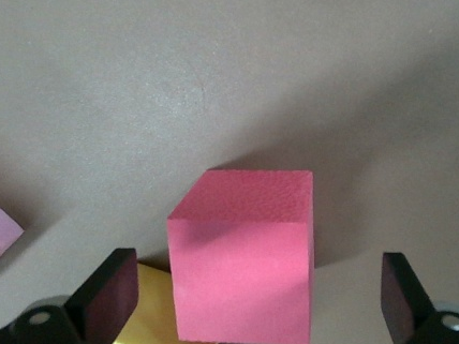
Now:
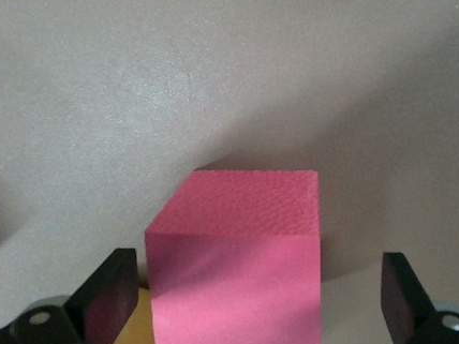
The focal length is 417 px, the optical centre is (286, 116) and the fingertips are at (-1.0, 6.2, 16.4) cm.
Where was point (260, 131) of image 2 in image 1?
[263, 136]
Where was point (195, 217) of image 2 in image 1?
[207, 208]
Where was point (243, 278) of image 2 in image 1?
[246, 258]
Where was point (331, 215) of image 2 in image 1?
[324, 209]
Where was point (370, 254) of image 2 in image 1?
[359, 244]
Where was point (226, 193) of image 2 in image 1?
[233, 189]
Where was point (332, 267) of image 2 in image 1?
[326, 254]
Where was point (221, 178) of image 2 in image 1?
[230, 176]
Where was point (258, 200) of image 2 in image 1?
[260, 195]
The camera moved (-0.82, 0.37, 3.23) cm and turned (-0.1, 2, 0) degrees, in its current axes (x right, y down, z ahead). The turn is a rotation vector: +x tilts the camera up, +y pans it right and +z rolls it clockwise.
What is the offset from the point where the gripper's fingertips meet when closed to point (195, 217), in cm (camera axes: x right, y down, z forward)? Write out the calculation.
Match in image 1: (207, 208)
Lens distortion: small
Without the rotation = (207, 208) rotated by (0.1, -2, 0) degrees = (192, 208)
Shift in y = 208 - 217 = -9 px, too small to triangulate
Depth: about 14.8 cm
Right of the camera = (x - centre x) * depth / focal length = (195 - 286) * 14.8 / 417 = -3.2 cm
Down from the camera = (y - centre y) * depth / focal length = (217 - 116) * 14.8 / 417 = 3.6 cm
Offset = (right, down, depth) - fingertips = (-3.2, 3.6, 14.8) - (-1.0, 6.2, 16.4) = (-2.2, -2.6, -1.6) cm
Between the fingers? no
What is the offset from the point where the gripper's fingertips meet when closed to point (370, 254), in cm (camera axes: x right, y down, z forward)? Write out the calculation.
Match in image 1: (359, 244)
Lens distortion: small
Without the rotation = (359, 244) rotated by (0.1, -2, 0) degrees = (344, 243)
Shift in x = 344 - 370 = -26 px
Pixels from centre = 344 - 286 = 58 px
Depth = (focal length * move right - pixels from centre * move ahead) / shift = (417 * (-0.82) - 58 * 3.23) / (-26) = (-341.94 - 187.34) / (-26) = -529.28 / (-26) = 20.4 cm
Right of the camera = (x - centre x) * depth / focal length = (370 - 286) * 20.4 / 417 = 4.1 cm
Down from the camera = (y - centre y) * depth / focal length = (254 - 116) * 20.4 / 417 = 6.8 cm
Offset = (right, down, depth) - fingertips = (4.1, 6.8, 20.4) - (-1.0, 6.2, 16.4) = (5.1, 0.6, 4.0) cm
Between the fingers? no
